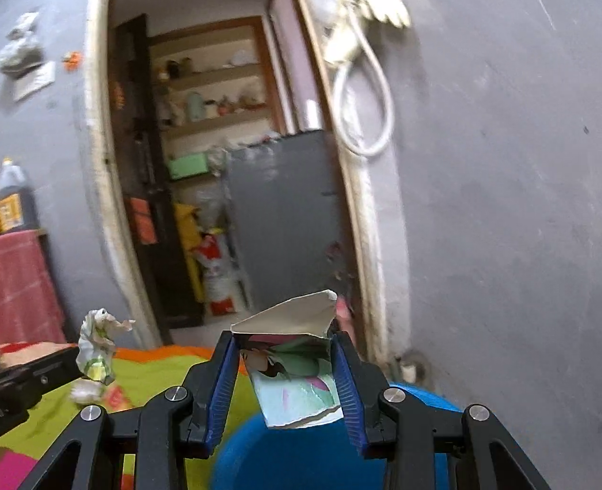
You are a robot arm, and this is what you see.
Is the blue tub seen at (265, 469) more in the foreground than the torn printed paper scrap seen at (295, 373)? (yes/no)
no
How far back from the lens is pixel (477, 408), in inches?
2.6 inches
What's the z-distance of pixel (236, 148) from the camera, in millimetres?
1062 millimetres
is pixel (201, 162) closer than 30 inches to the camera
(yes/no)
no
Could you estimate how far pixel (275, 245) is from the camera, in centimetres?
115.1 centimetres
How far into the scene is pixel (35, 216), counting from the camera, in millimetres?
580 millimetres
